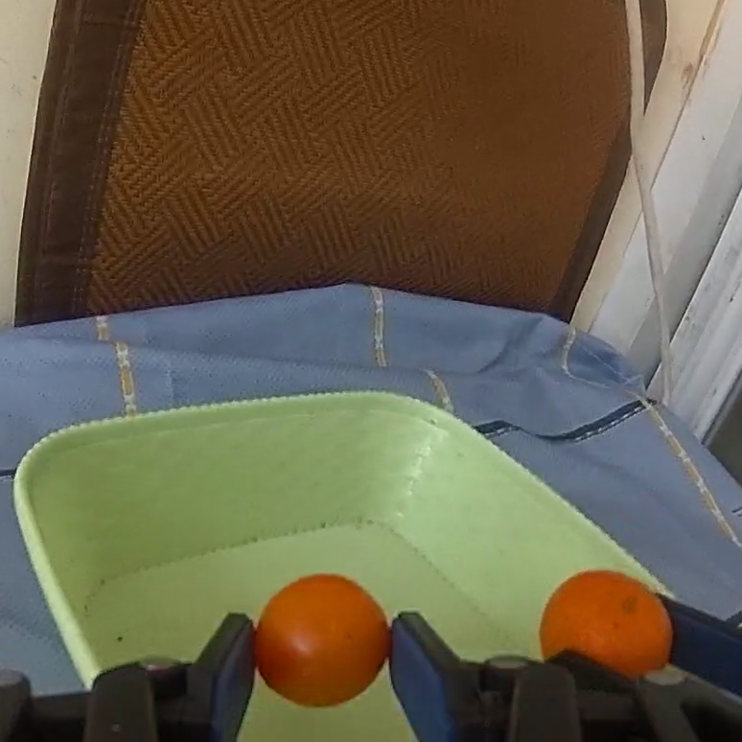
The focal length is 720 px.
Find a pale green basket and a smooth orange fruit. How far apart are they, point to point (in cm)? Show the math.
Pale green basket: at (218, 437), depth ≈ 24.7 cm
Smooth orange fruit: at (322, 639), depth ≈ 14.4 cm
Offset across the image ≈ 5.9 cm
Depth offset = 24.7 - 14.4 = 10.3 cm
Distance = sqrt(offset across the image^2 + depth offset^2) = sqrt(5.9^2 + 10.3^2) = 11.9 cm
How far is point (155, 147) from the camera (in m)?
0.304
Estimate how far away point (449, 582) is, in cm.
28.2
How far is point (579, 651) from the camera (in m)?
0.175
